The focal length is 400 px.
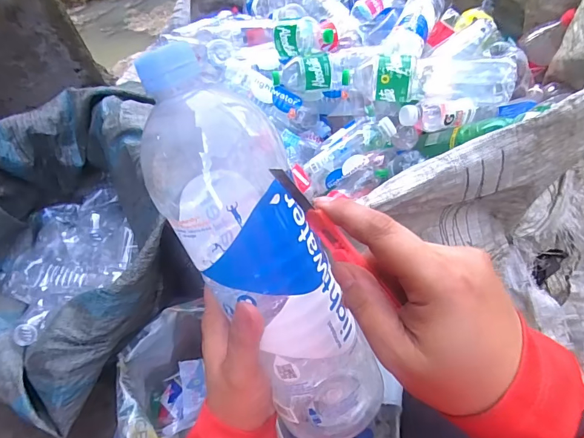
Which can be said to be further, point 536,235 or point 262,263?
point 536,235

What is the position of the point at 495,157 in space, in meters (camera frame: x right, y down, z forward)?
(0.267, -0.081, 0.531)

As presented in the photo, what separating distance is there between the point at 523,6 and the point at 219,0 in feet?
2.79

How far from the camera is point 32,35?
129.1cm

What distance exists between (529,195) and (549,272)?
302 mm

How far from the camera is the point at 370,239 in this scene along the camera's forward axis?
7.23 inches

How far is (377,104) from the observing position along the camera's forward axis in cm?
86.9

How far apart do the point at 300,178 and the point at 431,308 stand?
0.65 meters

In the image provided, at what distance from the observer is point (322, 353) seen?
0.844 ft

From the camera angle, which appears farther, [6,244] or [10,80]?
[10,80]

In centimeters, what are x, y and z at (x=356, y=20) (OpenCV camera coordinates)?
(15.6, -48.0, 97.6)

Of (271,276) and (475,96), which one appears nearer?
(271,276)

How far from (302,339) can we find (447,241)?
55.9 cm

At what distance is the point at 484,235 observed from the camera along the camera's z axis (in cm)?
73.1

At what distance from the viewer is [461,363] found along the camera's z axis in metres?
0.17

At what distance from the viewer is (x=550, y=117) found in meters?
0.53

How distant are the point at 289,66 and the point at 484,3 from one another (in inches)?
16.96

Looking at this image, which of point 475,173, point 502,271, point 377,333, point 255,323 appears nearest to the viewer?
point 377,333

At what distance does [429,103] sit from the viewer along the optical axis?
794 mm

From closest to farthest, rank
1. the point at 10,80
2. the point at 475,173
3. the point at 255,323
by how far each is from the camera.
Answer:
the point at 255,323 → the point at 475,173 → the point at 10,80

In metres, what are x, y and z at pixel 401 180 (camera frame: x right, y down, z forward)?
(0.143, -0.050, 0.528)

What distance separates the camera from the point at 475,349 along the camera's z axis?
171mm

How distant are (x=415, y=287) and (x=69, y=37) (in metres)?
1.52
